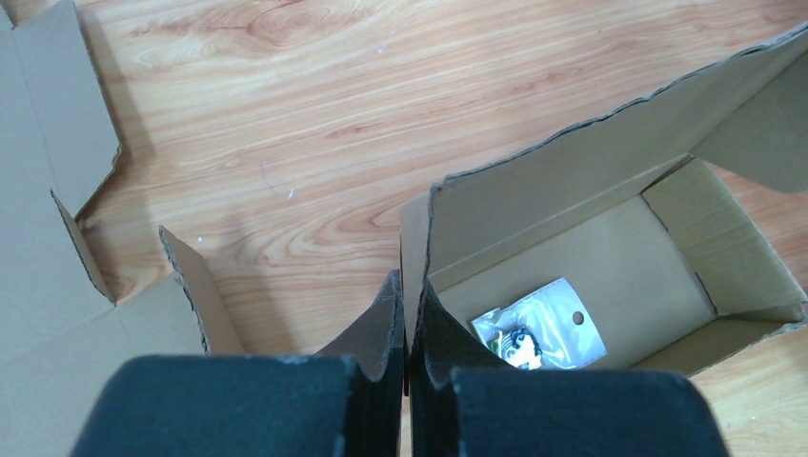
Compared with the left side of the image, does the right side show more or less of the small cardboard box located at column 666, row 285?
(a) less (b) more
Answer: (b)
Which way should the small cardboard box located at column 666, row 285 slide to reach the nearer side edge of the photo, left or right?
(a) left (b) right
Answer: (b)
